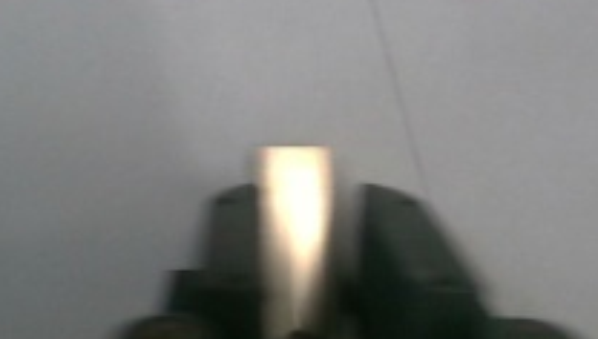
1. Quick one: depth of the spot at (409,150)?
About 11.6 cm.
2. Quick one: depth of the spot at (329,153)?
About 11.5 cm.
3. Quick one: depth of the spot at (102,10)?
About 12.0 cm.
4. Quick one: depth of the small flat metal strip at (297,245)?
About 9.2 cm.
